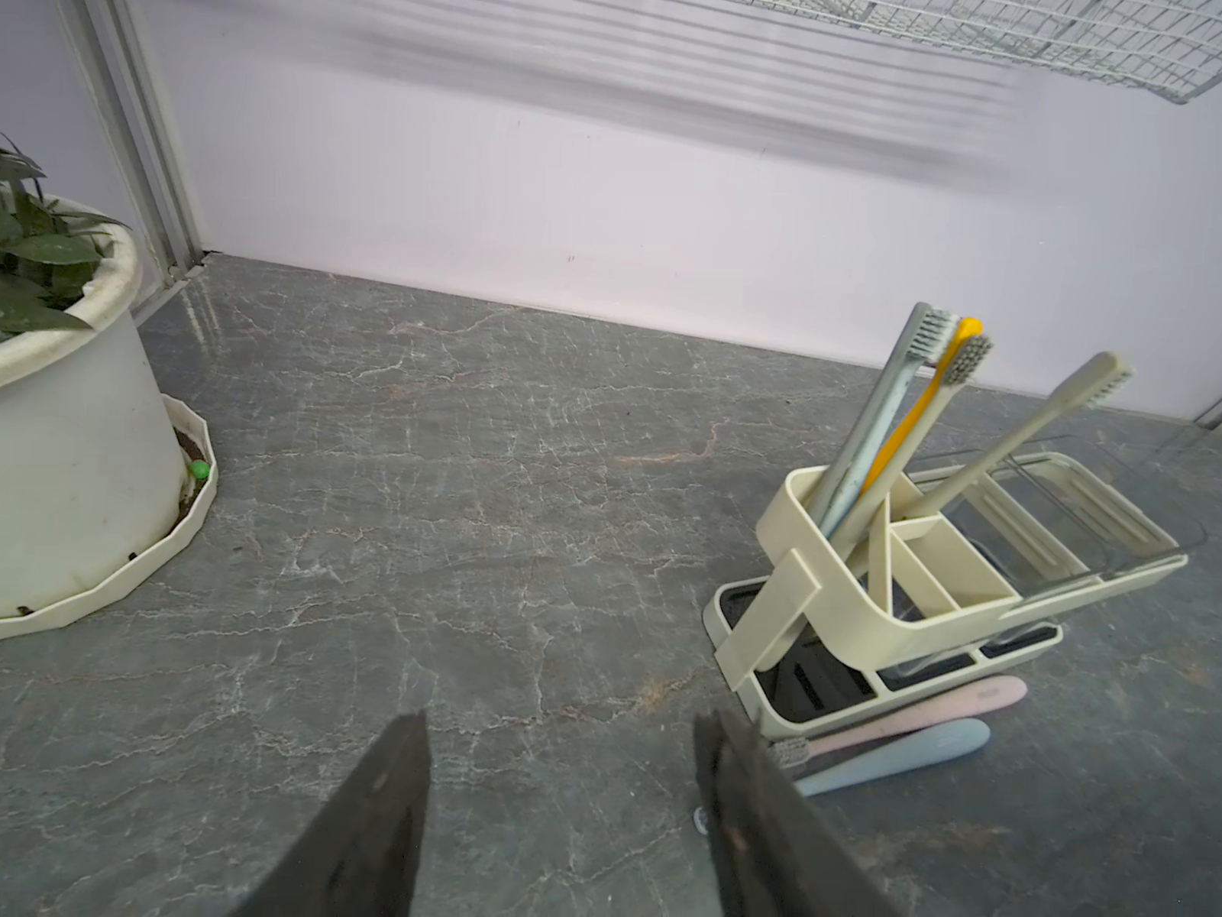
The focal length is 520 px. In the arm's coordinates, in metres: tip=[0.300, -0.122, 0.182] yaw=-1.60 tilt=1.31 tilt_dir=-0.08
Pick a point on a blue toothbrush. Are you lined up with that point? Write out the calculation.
Blue toothbrush: at (917, 750)
Going straight down, the gripper lands at: (481, 915)
Error right in the picture ≈ 0.224 m
Error up in the picture ≈ 0.066 m
Picture right, in the arm's axes = (cos(yaw), sin(yaw)) = (cos(-1.60), sin(-1.60)) = (-0.029, -1.000)
Picture up, in the arm's axes = (-sin(yaw), cos(yaw)) = (1.000, -0.029)
Move = error right × picture right + error up × picture up = 0.224 × (-0.029, -1.000) + 0.066 × (1.000, -0.029) = (0.060, -0.226) m
New position = tip + move = (0.300, -0.122) + (0.060, -0.226) = (0.360, -0.348) m
Length of the move = √(0.060² + (-0.226)²) = 0.234 m
Lined up (within 0.02 m)? 0.234 ≥ 0.02, so no
